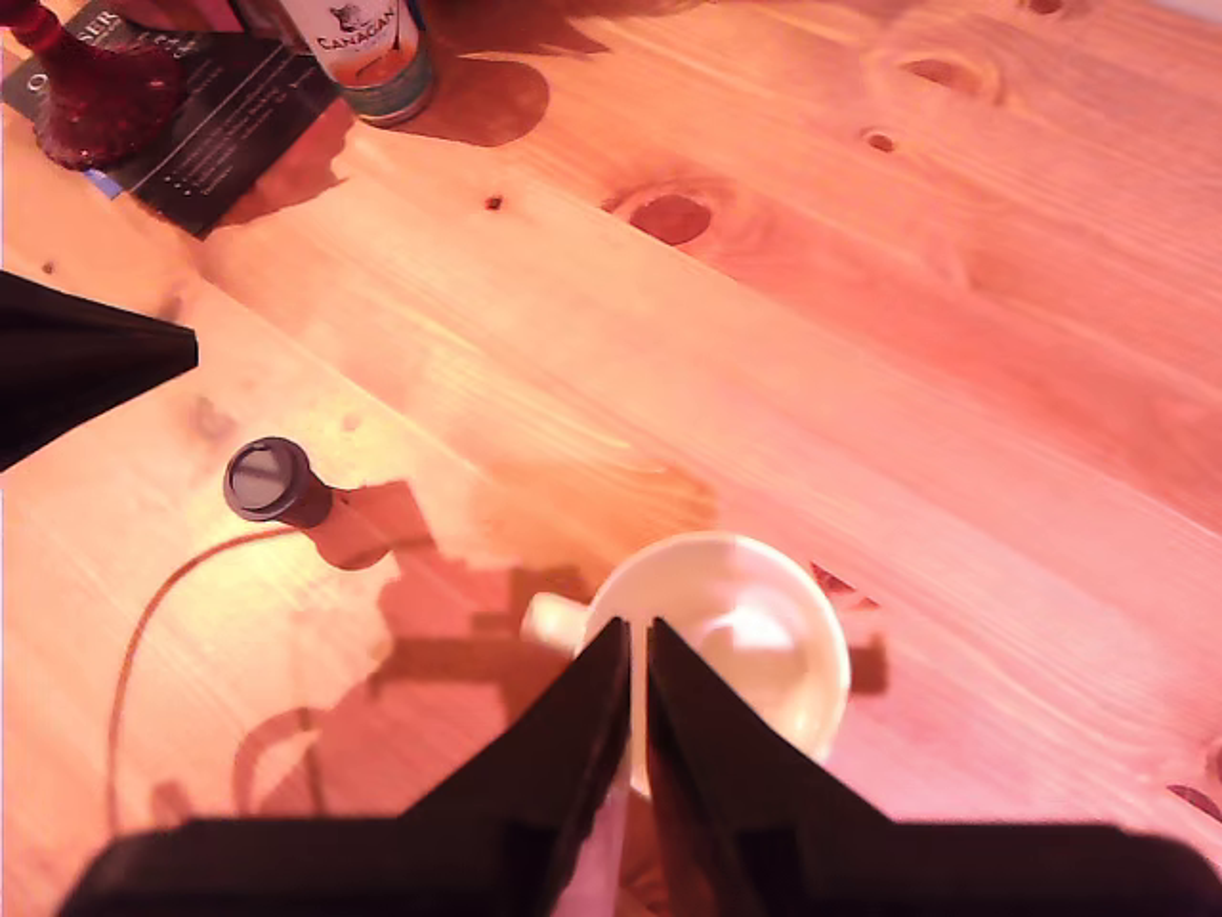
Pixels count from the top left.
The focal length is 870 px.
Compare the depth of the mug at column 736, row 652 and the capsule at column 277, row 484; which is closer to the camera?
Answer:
the mug
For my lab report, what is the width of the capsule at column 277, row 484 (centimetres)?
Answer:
Just about 4.5 cm.
